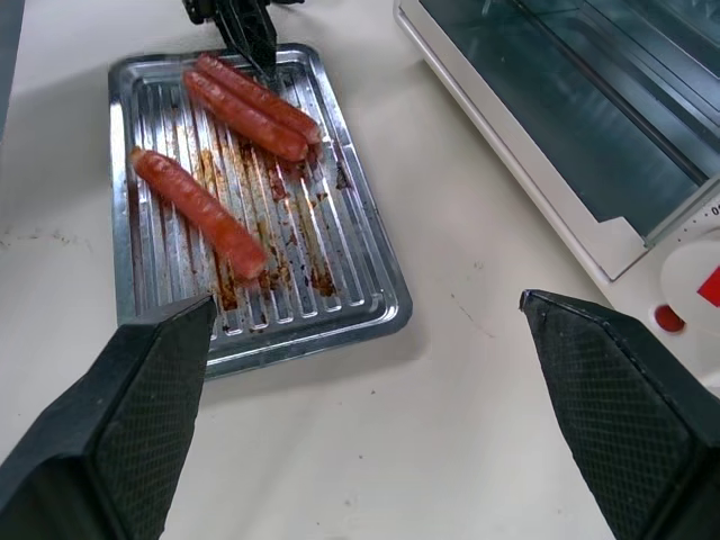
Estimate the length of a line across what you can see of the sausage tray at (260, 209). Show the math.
Real size ≈ 14.4 cm
Edges: (113, 221), (373, 200)
Size in pixels = √((373 − 113)² + (221 − 200)²) = 261 px
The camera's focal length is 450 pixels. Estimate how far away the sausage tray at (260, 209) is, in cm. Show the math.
Distance from the camera = focal length × real size / size in pixels = 450 × 14.4 / 261 = 24.8 cm
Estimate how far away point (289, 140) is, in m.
0.268
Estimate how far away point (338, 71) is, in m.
0.338
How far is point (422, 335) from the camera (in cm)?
24.1
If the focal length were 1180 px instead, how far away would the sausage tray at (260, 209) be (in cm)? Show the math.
Distance from the camera = focal length × real size / size in pixels = 1180 × 14.4 / 261 = 65.1 cm
